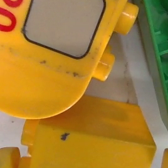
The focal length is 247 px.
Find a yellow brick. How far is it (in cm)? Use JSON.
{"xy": [90, 167], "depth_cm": 8.0}
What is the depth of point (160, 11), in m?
0.088
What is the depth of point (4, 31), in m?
0.067
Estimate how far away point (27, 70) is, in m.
0.070
